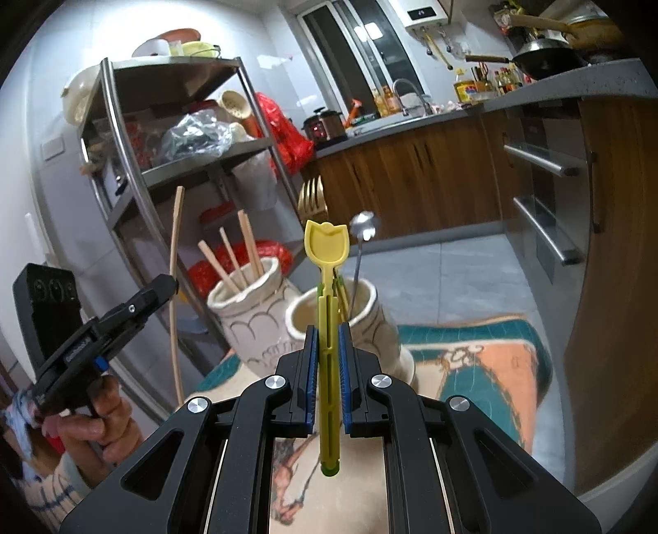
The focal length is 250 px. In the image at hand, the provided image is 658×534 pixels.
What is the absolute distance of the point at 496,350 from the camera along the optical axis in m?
0.216

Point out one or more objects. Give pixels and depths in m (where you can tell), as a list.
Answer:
- gold fork (313,199): 0.236 m
- thin silver utensil (363,227): 0.220 m
- patterned cloth (485,370): 0.204 m
- metal shelf rack (165,123)
- yellow plastic spoon (327,288): 0.129 m

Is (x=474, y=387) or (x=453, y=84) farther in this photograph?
(x=453, y=84)

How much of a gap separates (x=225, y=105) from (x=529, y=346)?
1538 mm

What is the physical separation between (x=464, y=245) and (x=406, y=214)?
414 millimetres

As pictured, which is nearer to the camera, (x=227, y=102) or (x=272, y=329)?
(x=272, y=329)

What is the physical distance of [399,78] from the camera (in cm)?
156.5

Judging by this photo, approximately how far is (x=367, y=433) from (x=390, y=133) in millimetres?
1516

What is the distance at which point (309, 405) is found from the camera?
0.240ft

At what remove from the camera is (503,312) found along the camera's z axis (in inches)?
33.60

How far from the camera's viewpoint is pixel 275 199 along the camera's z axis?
1230 mm

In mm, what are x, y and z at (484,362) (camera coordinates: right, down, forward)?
(159, 93, 213)

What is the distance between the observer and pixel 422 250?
60.80 inches

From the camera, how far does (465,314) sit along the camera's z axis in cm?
95.1

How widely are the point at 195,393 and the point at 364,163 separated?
4.823ft

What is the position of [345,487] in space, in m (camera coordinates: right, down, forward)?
(0.014, 0.186, 0.158)

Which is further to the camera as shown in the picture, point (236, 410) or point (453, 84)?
point (453, 84)

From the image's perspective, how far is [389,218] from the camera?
1.581m
